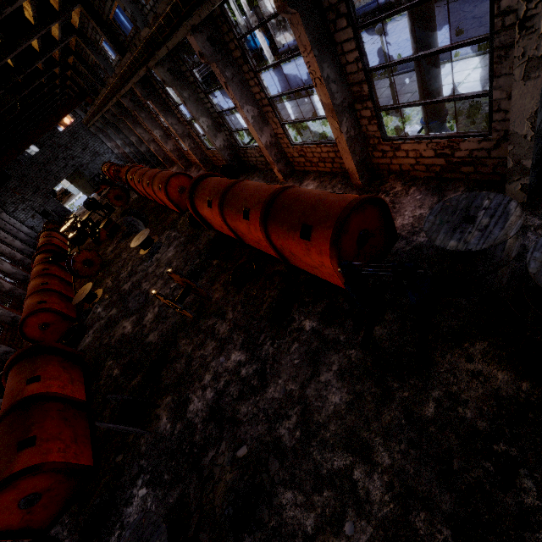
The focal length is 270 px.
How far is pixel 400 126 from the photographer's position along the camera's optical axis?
1131 cm

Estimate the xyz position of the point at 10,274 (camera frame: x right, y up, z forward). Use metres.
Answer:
(-24.44, -0.36, 25.44)

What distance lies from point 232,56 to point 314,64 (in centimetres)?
456

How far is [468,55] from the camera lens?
1203 cm

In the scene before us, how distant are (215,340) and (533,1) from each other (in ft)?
32.5

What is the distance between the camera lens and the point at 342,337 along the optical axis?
22.5ft

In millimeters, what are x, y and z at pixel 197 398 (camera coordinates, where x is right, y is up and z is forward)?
(-2179, -3792, 8062)

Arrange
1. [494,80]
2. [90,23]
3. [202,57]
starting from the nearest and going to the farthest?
[494,80], [202,57], [90,23]

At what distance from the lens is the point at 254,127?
37.0ft

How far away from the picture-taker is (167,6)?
8.81m

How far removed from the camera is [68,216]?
4119 centimetres

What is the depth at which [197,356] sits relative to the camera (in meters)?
9.04

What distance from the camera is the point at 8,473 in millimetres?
7125

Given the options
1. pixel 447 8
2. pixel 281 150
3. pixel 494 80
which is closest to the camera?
pixel 494 80

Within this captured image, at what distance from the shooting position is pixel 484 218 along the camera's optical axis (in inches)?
204

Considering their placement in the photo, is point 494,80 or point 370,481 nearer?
point 370,481

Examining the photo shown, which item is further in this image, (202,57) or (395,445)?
(202,57)

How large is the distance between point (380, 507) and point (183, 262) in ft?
38.8

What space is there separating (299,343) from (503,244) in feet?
16.5

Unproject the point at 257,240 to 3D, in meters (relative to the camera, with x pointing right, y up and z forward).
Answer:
(-0.48, 1.09, 9.85)

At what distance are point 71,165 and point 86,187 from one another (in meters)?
3.63

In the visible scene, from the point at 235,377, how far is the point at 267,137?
9.75m
